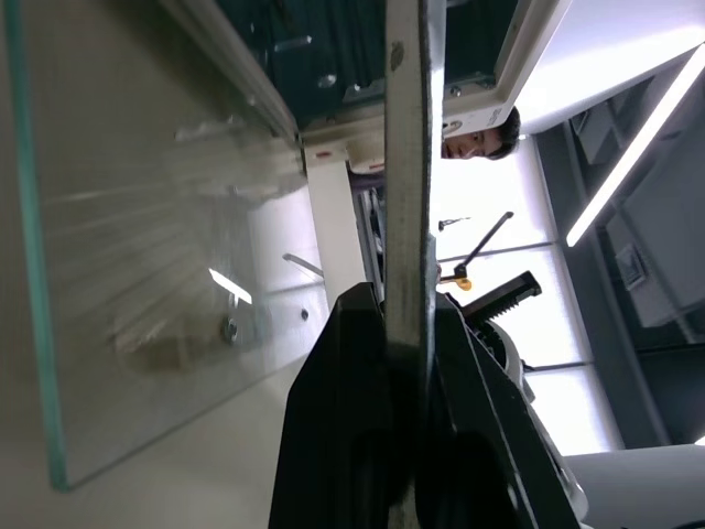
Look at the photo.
Query: Which would the camera see as farther away: the point at (483, 357) or the point at (529, 74)?
Result: The point at (529, 74).
Query: Which would the camera see as farther away: the point at (289, 128) or the point at (375, 306)?
Result: The point at (289, 128).
Query: Which would the camera see as farther away: the point at (399, 499) or the point at (301, 137)?
Result: The point at (301, 137).
Query: How far back from the lens is the point at (419, 442)? Answer in m.
Result: 0.064 m.
